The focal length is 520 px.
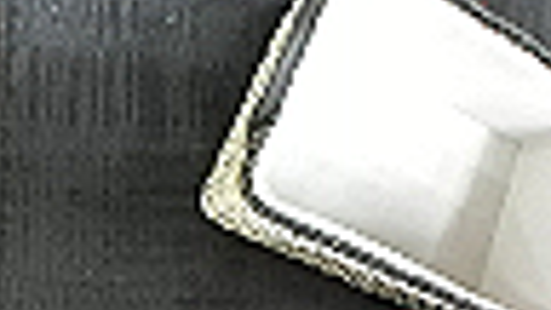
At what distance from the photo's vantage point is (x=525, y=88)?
0.59m

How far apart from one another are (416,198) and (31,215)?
0.45 meters

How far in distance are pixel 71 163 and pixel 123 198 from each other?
0.06 metres

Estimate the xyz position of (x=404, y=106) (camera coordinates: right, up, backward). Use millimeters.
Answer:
(172, 64, -683)

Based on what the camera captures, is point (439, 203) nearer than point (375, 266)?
No

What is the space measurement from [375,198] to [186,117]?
253 mm

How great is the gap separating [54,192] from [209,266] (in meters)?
0.18

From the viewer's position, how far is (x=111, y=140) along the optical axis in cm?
57.2

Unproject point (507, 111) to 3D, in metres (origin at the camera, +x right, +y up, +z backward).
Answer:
(0.296, 0.055, -0.649)

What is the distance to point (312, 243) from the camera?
18.33 inches

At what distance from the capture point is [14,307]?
508 millimetres

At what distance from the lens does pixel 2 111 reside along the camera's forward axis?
0.54 meters

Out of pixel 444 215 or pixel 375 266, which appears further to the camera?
pixel 444 215

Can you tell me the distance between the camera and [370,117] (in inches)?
26.14

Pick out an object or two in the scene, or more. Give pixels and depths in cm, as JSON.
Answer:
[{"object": "basket", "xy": [433, 157], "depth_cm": 68.1}]

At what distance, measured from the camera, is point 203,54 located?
2.043 ft

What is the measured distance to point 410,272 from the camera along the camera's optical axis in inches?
18.08
